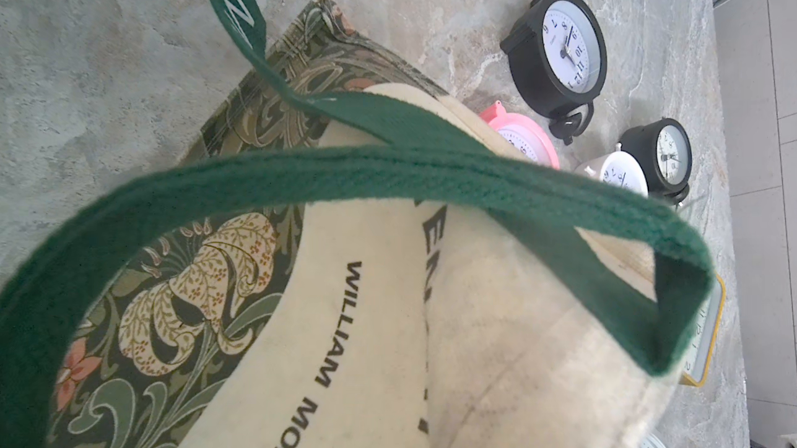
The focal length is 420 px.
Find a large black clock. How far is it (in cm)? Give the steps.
Pixel: (553, 44)
Edges: (523, 15), (594, 98)
Span in pixels = √((594 - 523)² + (98 - 15)²) = 109 px
True span ≈ 10.8 cm
Depth = focal length × true span / span in pixels = 420 × 10.8 / 109 = 41.6 cm
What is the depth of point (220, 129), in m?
0.27
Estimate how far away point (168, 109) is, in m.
0.27
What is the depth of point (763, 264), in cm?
66.0
